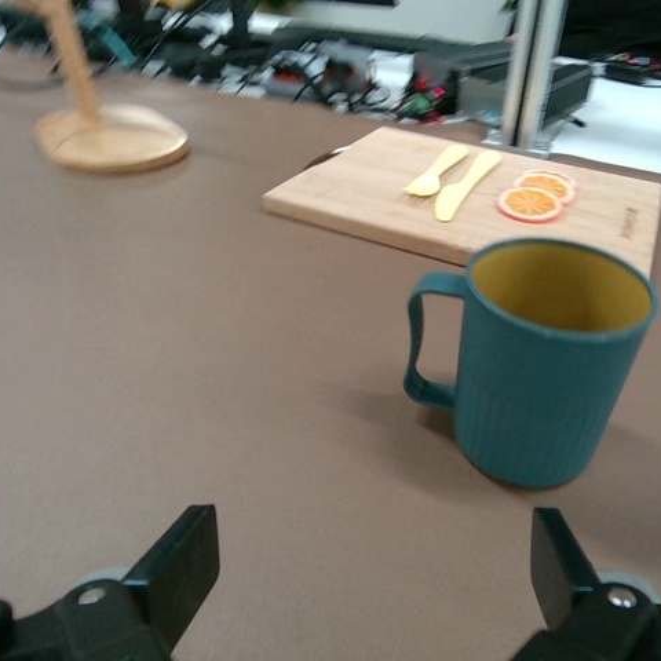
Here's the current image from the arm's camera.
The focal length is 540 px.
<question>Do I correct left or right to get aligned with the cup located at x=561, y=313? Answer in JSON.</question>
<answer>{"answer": "right"}</answer>
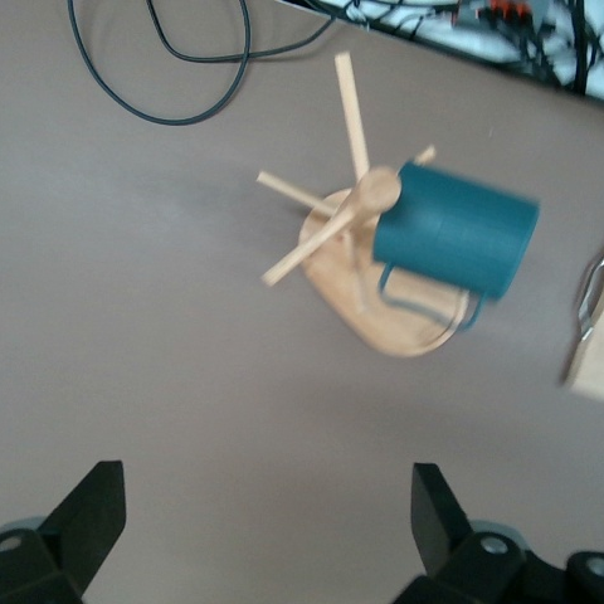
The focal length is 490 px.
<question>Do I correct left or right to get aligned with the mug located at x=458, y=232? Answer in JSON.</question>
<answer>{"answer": "right"}</answer>
